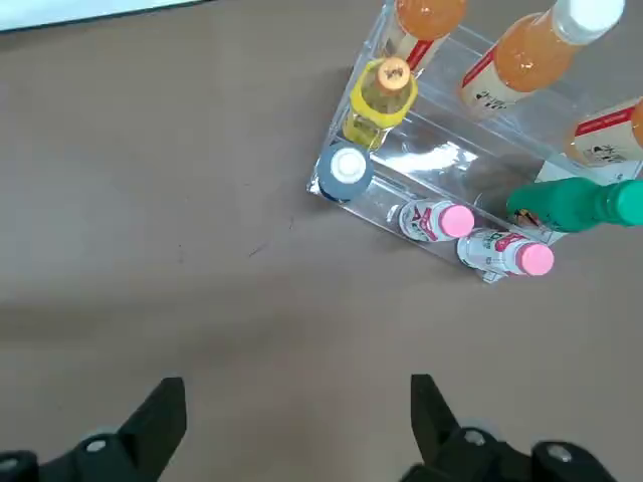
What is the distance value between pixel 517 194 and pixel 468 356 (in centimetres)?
29.8

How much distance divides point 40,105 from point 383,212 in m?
0.598

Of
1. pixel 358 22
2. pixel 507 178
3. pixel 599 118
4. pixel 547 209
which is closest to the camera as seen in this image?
pixel 599 118

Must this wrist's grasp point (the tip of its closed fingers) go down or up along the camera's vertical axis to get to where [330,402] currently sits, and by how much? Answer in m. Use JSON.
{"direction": "down", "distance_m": 0.224}

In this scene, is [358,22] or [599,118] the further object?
[358,22]

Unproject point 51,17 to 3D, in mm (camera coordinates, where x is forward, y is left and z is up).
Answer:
(633, 443, 368)

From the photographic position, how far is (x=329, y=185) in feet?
1.520

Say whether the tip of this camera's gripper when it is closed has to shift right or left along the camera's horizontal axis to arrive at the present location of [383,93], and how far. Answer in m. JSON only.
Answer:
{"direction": "right", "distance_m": 0.064}

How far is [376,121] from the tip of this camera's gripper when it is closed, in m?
0.309

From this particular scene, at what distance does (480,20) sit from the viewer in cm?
63.6

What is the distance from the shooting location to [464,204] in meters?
0.561

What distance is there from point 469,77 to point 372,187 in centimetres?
26.3

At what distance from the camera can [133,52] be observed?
2.090 ft

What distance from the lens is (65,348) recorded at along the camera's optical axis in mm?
669

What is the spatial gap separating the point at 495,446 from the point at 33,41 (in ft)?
2.757

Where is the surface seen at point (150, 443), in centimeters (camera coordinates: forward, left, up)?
(11.2, 5.0, -5.8)

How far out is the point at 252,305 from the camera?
2.183ft

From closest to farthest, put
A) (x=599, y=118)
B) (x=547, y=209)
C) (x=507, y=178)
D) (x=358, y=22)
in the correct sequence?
(x=599, y=118)
(x=547, y=209)
(x=507, y=178)
(x=358, y=22)

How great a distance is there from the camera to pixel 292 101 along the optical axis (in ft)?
2.109

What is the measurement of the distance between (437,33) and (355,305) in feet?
1.437

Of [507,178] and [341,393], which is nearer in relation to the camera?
[507,178]

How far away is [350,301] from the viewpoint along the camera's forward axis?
0.666m

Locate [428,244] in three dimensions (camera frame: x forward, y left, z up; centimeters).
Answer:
(65.8, -17.9, -0.3)

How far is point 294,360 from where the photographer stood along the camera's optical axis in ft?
2.205

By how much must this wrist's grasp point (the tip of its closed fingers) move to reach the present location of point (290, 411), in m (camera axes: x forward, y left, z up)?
(0.522, 0.047, -0.240)

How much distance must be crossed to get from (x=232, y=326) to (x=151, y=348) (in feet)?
0.483

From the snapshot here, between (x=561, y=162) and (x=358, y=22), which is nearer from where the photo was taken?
(x=561, y=162)
